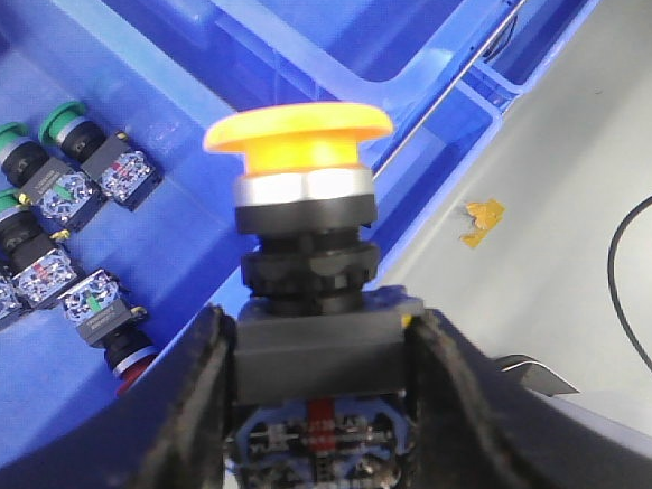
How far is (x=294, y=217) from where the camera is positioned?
0.11 m

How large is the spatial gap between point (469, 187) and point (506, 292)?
0.25m

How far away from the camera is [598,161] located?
4.242 feet

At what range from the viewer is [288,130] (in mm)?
105

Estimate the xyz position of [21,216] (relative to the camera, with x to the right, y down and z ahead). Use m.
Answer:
(-0.195, -0.018, 0.352)

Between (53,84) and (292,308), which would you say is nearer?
(292,308)

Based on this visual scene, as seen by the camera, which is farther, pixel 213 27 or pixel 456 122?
pixel 456 122

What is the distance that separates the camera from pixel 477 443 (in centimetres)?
8.3

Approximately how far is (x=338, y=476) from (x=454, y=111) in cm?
94.1

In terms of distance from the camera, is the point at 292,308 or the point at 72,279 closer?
the point at 292,308

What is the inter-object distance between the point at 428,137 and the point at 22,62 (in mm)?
800

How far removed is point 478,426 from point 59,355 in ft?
1.14

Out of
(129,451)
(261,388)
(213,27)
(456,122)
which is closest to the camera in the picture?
(129,451)

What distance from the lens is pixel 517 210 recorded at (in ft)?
4.11

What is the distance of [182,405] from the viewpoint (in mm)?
83

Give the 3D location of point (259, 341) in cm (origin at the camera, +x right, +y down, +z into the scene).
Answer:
(-1.3, 1.9, 10.9)

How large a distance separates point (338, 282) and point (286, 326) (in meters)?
0.01

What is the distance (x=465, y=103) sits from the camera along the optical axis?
0.94 meters

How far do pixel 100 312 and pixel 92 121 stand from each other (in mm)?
132

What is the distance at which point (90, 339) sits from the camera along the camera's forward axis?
340 millimetres

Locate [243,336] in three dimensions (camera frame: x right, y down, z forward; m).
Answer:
(-0.016, 0.018, 0.109)

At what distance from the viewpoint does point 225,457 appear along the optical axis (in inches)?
4.40

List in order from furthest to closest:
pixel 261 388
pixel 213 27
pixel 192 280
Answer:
pixel 192 280 → pixel 213 27 → pixel 261 388
